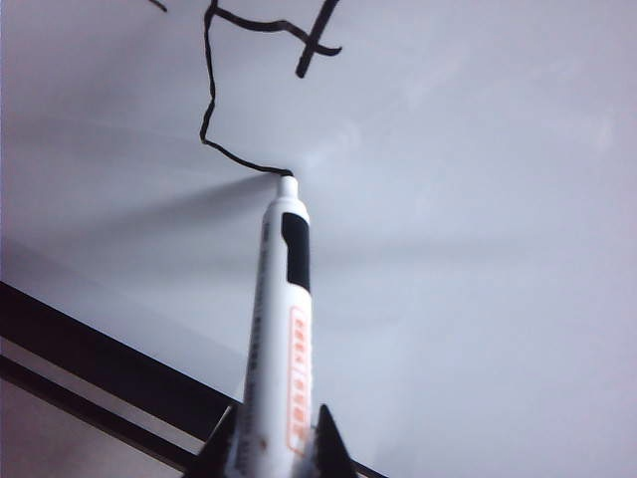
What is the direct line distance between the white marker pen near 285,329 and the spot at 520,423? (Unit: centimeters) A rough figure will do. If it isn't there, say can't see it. They're about 17 cm apart.
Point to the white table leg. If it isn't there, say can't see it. can't see it
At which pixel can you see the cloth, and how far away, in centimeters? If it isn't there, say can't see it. can't see it
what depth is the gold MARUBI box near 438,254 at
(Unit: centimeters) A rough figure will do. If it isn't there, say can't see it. can't see it
